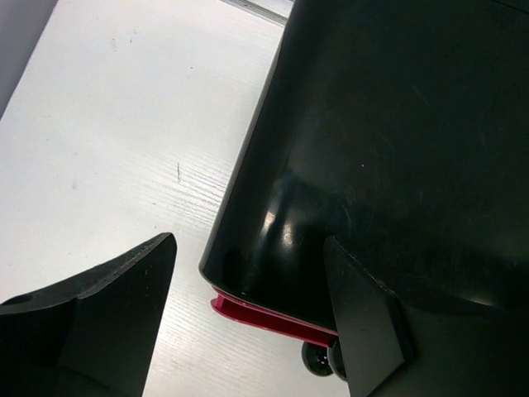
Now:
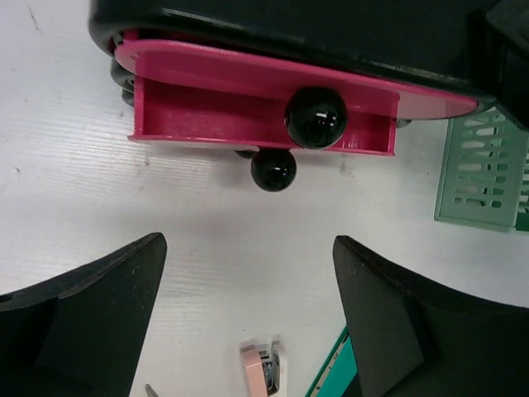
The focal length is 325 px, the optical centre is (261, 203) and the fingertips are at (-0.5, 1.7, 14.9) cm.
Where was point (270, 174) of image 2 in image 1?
[317, 364]
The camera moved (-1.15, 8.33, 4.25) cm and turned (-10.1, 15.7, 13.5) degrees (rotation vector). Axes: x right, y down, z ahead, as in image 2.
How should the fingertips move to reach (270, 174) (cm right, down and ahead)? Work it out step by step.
Match in image 1: (317, 364)
Lens distortion: small
With the camera's turn undone = (317, 364) rotated by (10.1, -15.7, -13.5) degrees = (254, 290)
Shift in y = 290 - 174 = 116 px
Pixels from centre = 290 - 203 = 87 px
Depth = (focal length * move down - pixels from centre * move ahead) / shift = (325 * 8.33 - 87 * 4.25) / 116 = (2707.25 - 369.75) / 116 = 2337.5 / 116 = 20.2 cm
Right of the camera = (x - centre x) * depth / focal length = (270 - 261) * 20.2 / 325 = 0.6 cm
Down from the camera = (y - centre y) * depth / focal length = (174 - 203) * 20.2 / 325 = -1.8 cm
Offset = (right, down, depth) - fingertips = (0.6, -1.8, 20.2) - (-0.5, 1.7, 14.9) = (1.1, -3.5, 5.3) cm
Between the fingers? no
